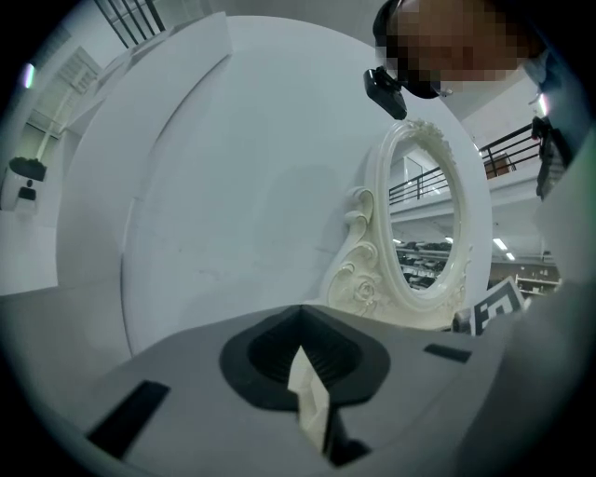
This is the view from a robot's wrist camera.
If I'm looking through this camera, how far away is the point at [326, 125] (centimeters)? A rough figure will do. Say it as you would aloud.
Thirty-seven centimetres.

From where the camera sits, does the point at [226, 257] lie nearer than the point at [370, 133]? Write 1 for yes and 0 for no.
1

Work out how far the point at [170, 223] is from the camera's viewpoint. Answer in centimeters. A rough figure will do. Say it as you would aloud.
Thirty-two centimetres.

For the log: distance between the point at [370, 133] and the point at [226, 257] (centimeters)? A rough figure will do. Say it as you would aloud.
Fifty-eight centimetres.

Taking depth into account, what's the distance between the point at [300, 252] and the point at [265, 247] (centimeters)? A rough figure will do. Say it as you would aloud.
Nine centimetres.

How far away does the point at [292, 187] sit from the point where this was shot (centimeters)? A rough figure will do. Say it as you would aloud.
Thirty-five centimetres.

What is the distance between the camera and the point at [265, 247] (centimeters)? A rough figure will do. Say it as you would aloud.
Thirty-four centimetres.

